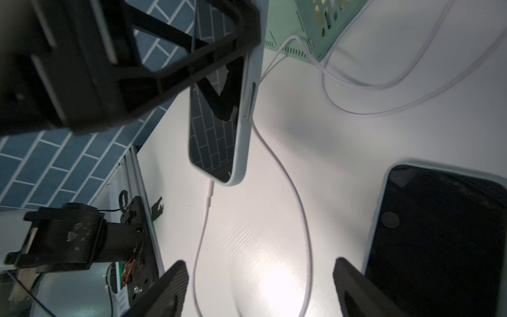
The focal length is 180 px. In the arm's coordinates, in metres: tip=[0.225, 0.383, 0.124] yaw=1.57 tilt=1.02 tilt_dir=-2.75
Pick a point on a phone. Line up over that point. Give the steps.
Phone: at (212, 116)
Spot straight below the gripper: (312, 259)
Error right in the picture: about -0.032 m
Error up in the picture: about 0.096 m
Picture right, in the arm's axes = (cos(yaw), sin(yaw)) = (cos(1.57), sin(1.57)) = (0.001, 1.000)
Picture up, in the arm's axes = (-sin(yaw), cos(yaw)) = (-1.000, 0.001)
Move = error right * picture right + error up * picture up = -0.032 * (0.001, 1.000) + 0.096 * (-1.000, 0.001) = (-0.096, -0.032) m
New position = tip + move = (0.225, 0.383) + (-0.096, -0.032) = (0.129, 0.351) m
Length of the move = sqrt((-0.096)^2 + (-0.032)^2) = 0.101 m
Lined up before the move (within 0.02 m)? 0.101 >= 0.02, so no
